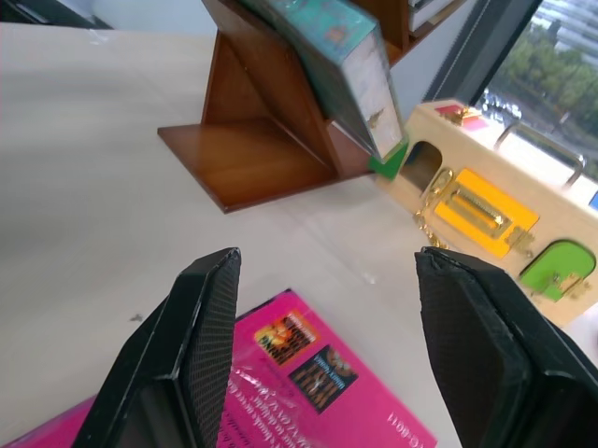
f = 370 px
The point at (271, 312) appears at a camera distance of 26 cm.
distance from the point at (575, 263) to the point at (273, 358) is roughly 31 cm
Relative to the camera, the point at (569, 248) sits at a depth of 35 cm.
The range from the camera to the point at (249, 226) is 36 cm.
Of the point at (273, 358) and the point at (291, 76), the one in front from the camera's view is the point at (273, 358).
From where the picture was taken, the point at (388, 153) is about 31 cm away.
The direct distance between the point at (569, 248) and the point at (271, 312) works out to 30 cm.
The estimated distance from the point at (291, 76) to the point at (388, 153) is 11 cm.
